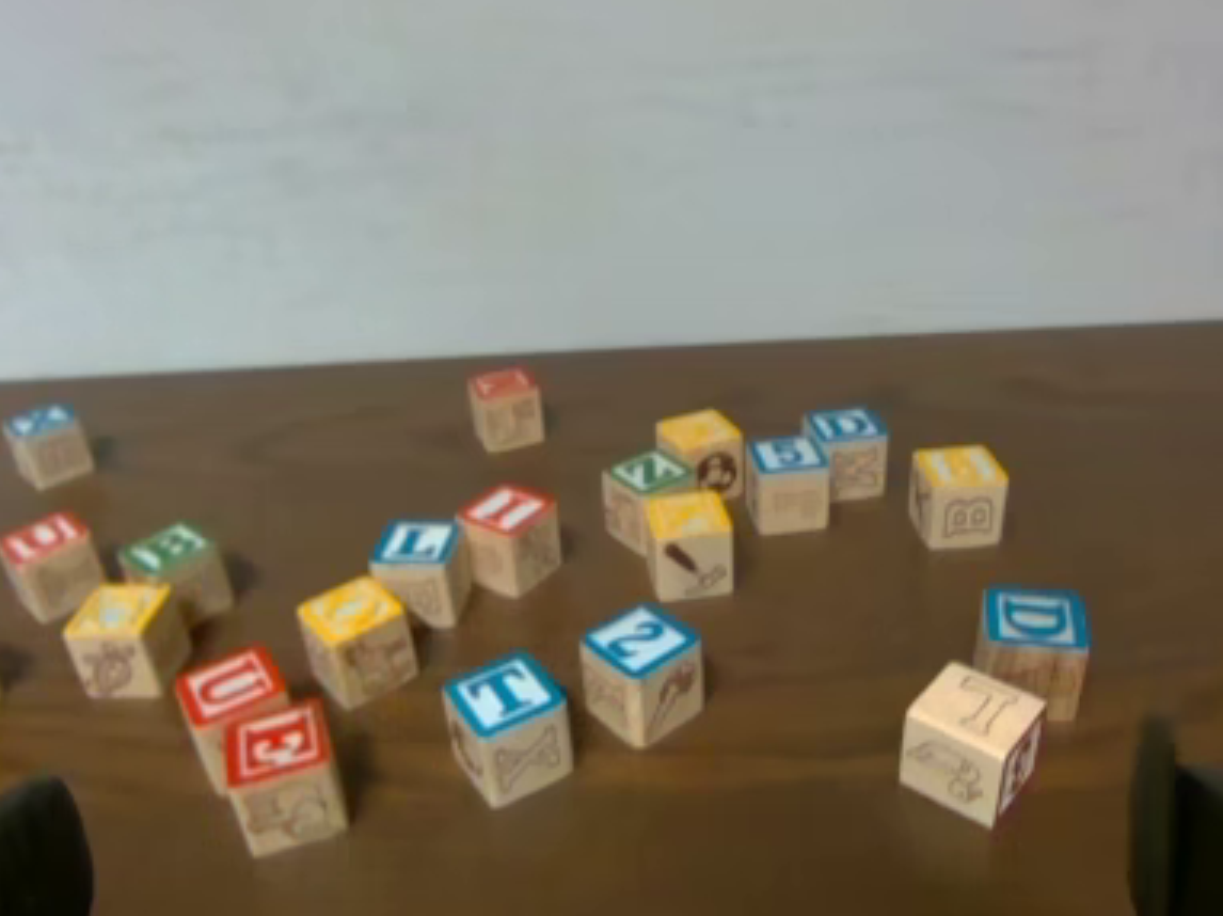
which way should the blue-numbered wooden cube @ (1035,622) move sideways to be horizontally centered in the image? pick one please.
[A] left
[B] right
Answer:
[A]
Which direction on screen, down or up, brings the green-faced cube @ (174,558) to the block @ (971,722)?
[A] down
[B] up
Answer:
[A]
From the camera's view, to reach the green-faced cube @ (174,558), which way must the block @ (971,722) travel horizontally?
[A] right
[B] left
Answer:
[B]
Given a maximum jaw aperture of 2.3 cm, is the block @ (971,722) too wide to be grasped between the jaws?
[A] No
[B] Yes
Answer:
[B]
